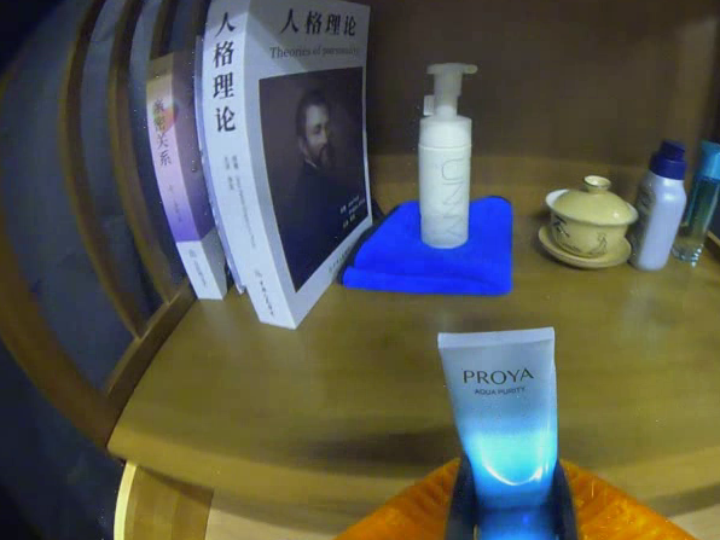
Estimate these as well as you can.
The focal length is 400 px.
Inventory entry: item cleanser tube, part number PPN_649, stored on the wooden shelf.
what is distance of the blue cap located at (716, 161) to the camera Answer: 22.7 centimeters
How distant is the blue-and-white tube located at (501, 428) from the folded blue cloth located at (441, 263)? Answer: 20.2 centimeters
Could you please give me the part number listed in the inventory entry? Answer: The listed part number is PPN_649.
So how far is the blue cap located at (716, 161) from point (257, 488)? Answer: 43.9 centimeters
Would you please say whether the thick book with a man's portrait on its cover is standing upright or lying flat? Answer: The book is standing upright.
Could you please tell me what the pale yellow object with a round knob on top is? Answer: It is a lidded cup sitting on a saucer.
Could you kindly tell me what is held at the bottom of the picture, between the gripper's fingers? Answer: It is a PROYA Aqua Purity squeeze tube.
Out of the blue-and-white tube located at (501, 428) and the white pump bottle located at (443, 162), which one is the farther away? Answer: the white pump bottle
